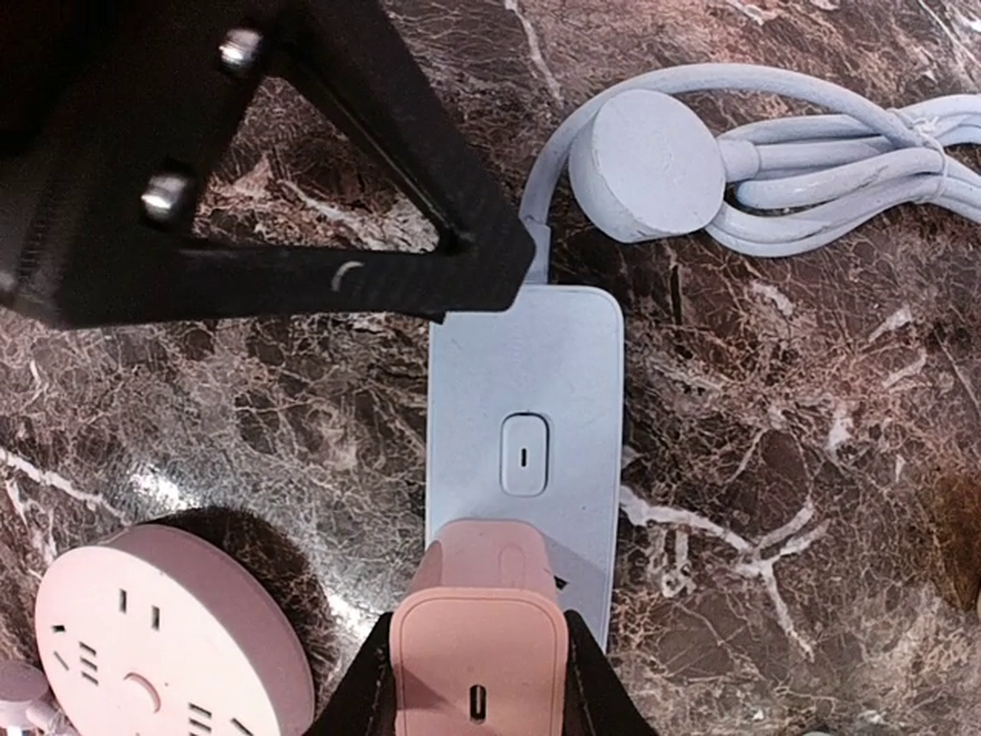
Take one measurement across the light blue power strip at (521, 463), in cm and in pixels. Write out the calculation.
Actual size ≈ 4.3 cm
Edge pixels: (426, 461), (619, 466)
Size in pixels = sqrt((619 - 426)^2 + (466 - 461)^2) = 193 px
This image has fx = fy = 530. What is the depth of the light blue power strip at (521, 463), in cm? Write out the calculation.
Distance = focal length * actual size / size in pixels = 530 * 4.3 / 193 = 11.8 cm
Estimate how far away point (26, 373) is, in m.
0.155
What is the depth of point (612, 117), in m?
0.104
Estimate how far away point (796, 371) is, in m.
0.137
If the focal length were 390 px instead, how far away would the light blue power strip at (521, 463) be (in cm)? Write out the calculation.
Distance = focal length * actual size / size in pixels = 390 * 4.3 / 193 = 8.7 cm
